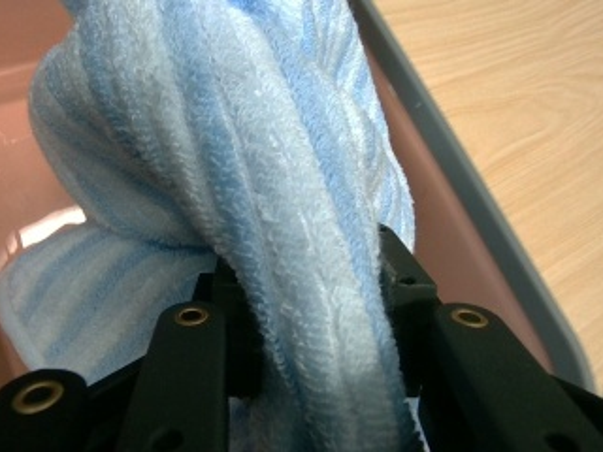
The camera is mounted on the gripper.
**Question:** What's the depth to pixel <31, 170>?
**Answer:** Depth: 7.5 in.

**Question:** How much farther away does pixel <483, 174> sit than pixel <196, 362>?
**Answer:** 8.7 in.

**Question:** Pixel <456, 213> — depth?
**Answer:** It's roughly 6.6 in from the lens.

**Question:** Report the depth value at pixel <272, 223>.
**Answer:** That's 2.9 in.

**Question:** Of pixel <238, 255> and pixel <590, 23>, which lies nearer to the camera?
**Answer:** Pixel <238, 255> is closer.

